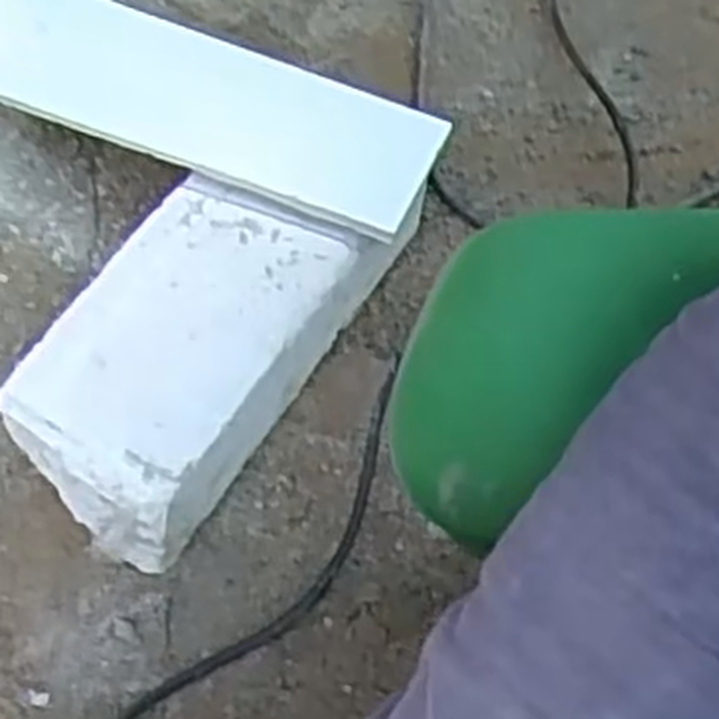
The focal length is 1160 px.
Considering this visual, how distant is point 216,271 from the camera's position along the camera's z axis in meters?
0.628

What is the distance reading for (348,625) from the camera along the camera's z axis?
23.19 inches

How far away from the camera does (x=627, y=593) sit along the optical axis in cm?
27.3

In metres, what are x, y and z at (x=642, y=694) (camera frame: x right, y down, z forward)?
(0.066, 0.078, 0.271)

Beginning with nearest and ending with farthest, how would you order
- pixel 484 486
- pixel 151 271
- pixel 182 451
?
pixel 484 486 < pixel 182 451 < pixel 151 271

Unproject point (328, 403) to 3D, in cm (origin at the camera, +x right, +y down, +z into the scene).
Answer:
(-1.8, 2.6, 67.0)

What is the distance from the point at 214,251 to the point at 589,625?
1.323 feet

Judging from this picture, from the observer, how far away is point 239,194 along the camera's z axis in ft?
2.137

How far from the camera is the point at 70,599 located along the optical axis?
0.594m

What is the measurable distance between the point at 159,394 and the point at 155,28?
0.259m

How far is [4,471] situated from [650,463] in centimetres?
44.5

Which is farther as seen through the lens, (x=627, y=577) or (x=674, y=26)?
(x=674, y=26)

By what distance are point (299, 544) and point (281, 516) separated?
0.062 feet

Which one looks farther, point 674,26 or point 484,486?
point 674,26

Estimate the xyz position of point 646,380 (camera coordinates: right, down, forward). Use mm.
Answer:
(73, 5, 295)

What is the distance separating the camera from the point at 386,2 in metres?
0.870

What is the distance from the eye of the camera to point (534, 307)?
0.356 metres

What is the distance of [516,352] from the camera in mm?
352

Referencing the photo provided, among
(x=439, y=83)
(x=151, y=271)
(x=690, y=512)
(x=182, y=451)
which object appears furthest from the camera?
(x=439, y=83)

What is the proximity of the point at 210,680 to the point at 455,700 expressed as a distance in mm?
319

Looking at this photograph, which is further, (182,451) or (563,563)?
(182,451)

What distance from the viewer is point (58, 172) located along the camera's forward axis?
75.4 centimetres

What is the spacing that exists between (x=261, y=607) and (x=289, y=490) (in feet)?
0.220
